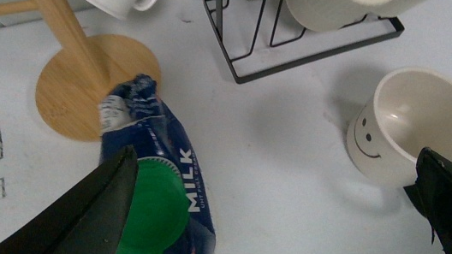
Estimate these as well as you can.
Is the rack at (263, 44) positioned less than 20 centimeters from the arm's fingertips?
Options: Yes | No

No

